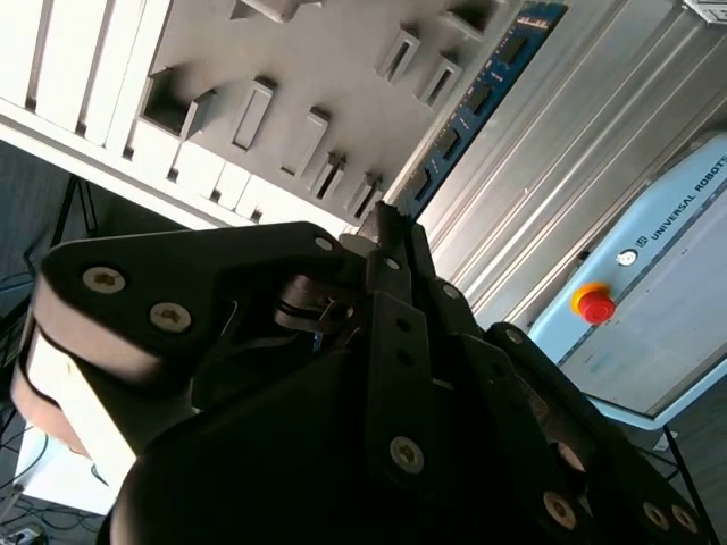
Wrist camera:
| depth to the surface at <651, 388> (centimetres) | 49 |
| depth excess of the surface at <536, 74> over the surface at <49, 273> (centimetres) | 27 |
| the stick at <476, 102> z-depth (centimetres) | 15 |
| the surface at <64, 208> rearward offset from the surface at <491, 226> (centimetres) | 64 |
